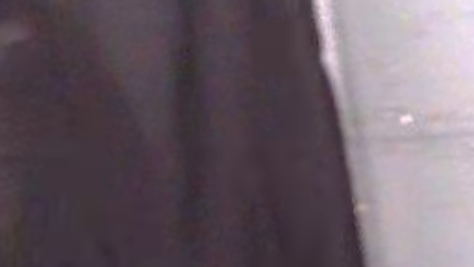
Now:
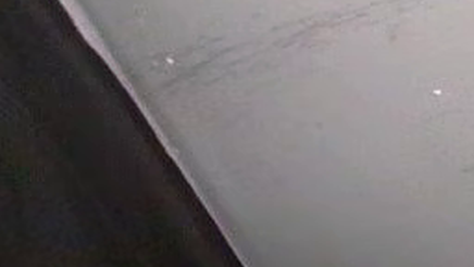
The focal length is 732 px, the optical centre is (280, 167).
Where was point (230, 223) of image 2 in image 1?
out of view
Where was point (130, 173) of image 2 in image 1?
[311, 211]
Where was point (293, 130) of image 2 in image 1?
out of view
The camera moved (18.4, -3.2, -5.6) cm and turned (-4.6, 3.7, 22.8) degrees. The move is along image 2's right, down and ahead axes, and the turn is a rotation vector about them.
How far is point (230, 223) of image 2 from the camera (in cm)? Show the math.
In image 1: out of view, so can't triangulate
Estimated depth ≈ 102.5 cm
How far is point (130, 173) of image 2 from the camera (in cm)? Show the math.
In image 1: (311, 211)
Lens distortion: small
Corrected for the turn = (311, 211) rotated by (4.6, -3.7, -22.8) degrees = (268, 148)
Parallax in x = 268 - 130 = 138 px
Pixels from centre = 268 - 280 = -12 px
Depth = (focal length * move right - pixels from centre * move ahead) / parallax = (732 * 18.4 - (-12) * (-5.6)) / 138 = (13468.8 - 67.2) / 138 = 13401.6 / 138 = 97.1 cm
